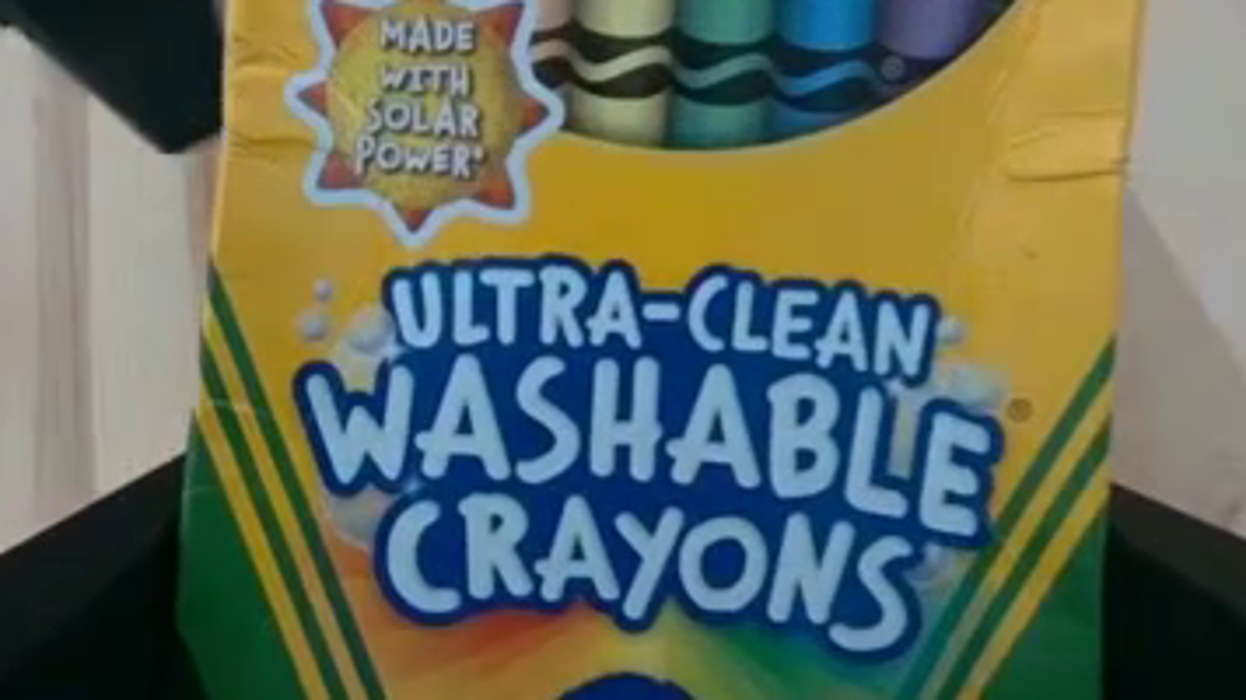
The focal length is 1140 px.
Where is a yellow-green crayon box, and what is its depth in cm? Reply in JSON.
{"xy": [638, 600], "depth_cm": 8.1}
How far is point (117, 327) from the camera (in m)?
0.302
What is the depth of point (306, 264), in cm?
8.4
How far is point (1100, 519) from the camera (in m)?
0.079
